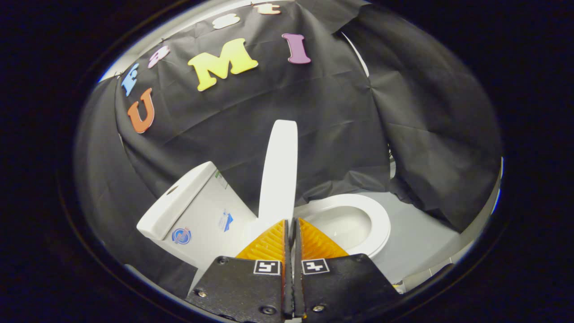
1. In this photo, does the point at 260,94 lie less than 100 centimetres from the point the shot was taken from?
Yes
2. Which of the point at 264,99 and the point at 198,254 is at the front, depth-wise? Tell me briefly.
Closer: the point at 198,254
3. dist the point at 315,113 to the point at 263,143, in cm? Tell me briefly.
41.5 centimetres
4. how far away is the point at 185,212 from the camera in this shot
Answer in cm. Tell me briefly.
The point at 185,212 sits about 25.2 centimetres away.
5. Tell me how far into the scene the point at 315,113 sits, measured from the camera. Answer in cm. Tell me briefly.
Somewhere near 89.5 centimetres.
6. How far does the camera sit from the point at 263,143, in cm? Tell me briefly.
Around 93.6 centimetres.
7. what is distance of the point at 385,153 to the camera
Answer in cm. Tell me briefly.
I'd estimate 89.5 centimetres.
